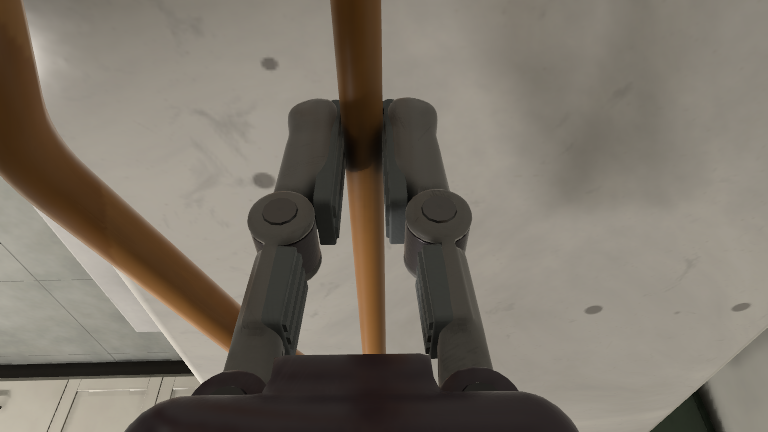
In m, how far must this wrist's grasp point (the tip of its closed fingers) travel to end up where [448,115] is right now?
0.14

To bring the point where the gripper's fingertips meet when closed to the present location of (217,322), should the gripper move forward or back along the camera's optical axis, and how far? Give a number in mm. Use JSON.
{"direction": "forward", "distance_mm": 55}

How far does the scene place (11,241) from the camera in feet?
5.46

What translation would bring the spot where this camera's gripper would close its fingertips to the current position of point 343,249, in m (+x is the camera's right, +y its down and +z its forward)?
(-0.022, 0.037, 0.210)

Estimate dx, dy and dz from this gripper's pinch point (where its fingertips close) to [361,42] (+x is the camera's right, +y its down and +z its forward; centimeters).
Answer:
(0.1, -1.9, -2.3)

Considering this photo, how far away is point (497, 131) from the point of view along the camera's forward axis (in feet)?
0.84

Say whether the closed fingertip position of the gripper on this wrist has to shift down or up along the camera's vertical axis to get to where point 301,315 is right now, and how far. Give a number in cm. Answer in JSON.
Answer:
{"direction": "down", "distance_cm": 3.4}

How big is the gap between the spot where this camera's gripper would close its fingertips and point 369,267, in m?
0.04

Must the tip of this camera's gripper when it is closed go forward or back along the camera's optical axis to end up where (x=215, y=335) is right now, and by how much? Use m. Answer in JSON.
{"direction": "forward", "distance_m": 0.059}

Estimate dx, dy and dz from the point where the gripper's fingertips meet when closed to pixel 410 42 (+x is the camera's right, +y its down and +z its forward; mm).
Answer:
(17, -61, 99)

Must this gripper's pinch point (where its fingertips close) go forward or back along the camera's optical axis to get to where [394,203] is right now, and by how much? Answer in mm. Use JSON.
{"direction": "back", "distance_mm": 20}

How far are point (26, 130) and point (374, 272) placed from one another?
3.78 inches

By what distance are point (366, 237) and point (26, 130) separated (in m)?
0.09

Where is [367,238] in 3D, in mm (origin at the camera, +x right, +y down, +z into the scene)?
(-5, 6, 141)

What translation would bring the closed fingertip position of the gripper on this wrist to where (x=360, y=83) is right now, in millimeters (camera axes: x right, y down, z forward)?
(0, -12, -16)

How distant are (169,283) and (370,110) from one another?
0.09m

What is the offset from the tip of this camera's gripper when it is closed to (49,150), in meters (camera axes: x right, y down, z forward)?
(-0.075, -0.001, 0.001)

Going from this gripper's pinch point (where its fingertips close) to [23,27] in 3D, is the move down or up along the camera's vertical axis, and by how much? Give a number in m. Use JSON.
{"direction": "up", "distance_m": 0.022}

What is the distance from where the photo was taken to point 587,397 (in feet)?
1.74

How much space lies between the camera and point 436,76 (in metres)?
0.23
